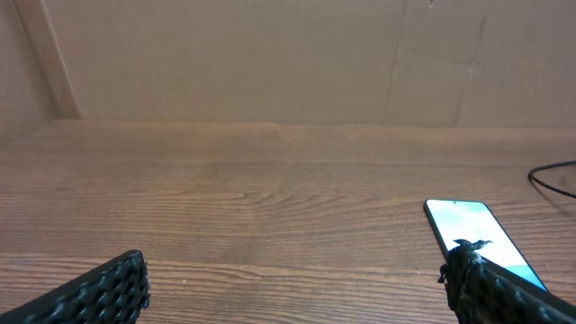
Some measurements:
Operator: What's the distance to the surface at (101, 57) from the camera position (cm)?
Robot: About 57.7 centimeters.
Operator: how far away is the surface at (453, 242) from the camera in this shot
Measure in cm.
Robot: Estimated at 31.5 centimeters.
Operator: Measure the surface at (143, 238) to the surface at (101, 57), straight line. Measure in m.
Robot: Straight line: 0.437 meters.
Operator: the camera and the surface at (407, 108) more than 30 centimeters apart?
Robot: yes
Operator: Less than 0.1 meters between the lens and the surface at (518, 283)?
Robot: yes
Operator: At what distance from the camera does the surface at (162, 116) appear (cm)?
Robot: That's 63.3 centimeters.
